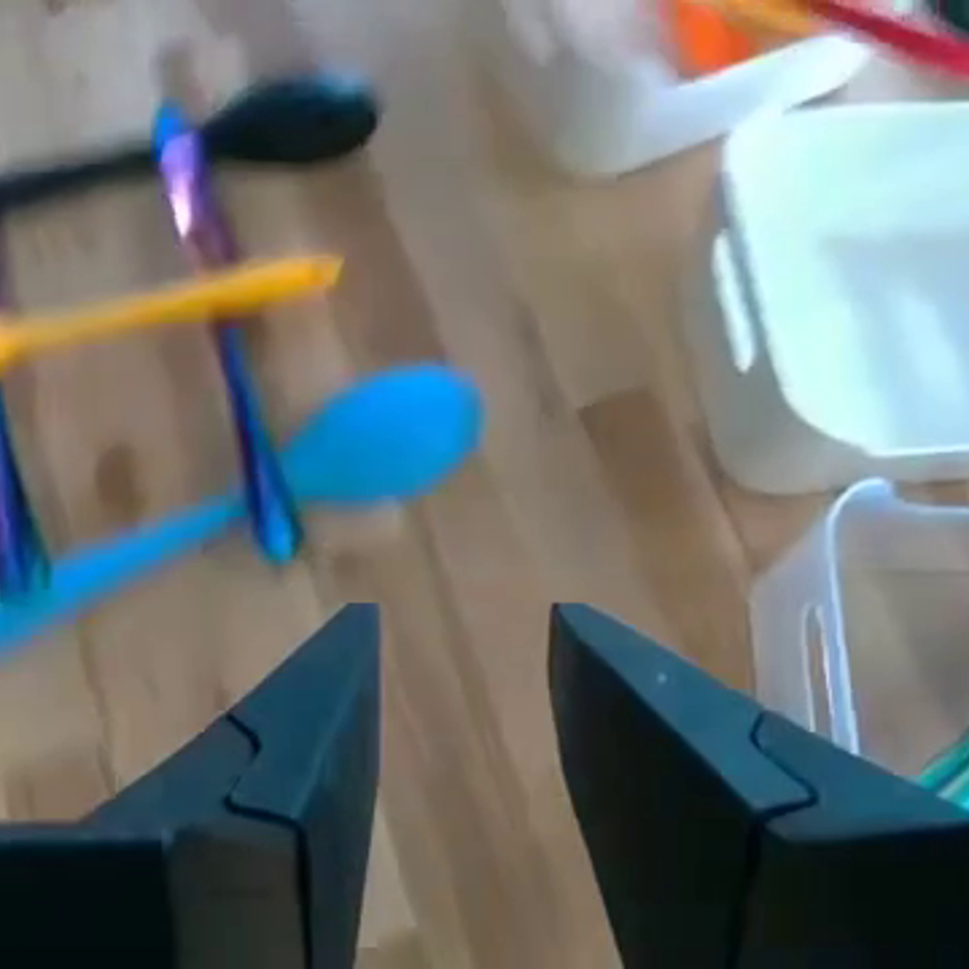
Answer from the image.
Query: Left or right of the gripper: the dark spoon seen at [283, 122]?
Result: left
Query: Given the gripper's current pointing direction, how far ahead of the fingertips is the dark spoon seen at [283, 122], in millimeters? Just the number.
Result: 354
